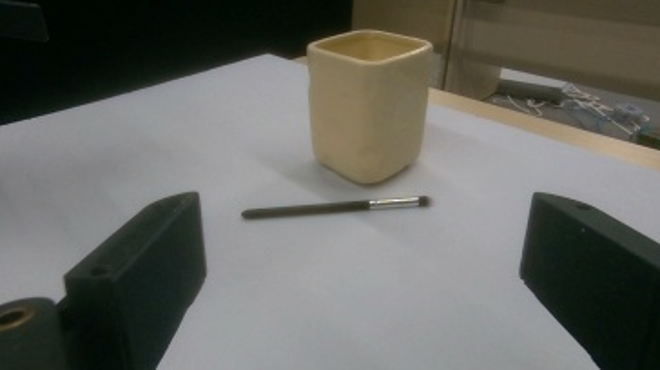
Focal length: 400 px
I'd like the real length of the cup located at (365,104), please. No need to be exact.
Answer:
14cm
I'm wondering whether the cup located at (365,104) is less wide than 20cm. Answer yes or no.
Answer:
Yes
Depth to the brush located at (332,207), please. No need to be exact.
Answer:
32cm
